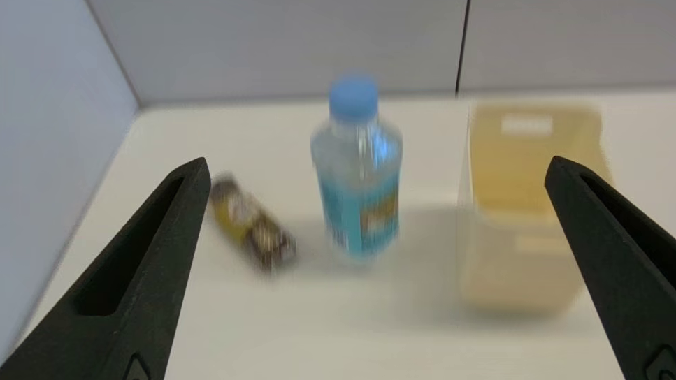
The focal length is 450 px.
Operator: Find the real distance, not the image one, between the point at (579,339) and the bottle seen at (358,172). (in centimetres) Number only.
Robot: 22.0
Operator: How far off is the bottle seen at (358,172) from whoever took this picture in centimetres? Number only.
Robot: 31.6
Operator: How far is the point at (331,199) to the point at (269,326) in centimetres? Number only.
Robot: 12.5
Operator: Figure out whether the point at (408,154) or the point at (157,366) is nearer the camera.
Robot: point at (157,366)
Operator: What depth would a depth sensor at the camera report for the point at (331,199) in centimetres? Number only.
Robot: 34.4
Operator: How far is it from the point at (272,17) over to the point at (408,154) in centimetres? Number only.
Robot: 21.1
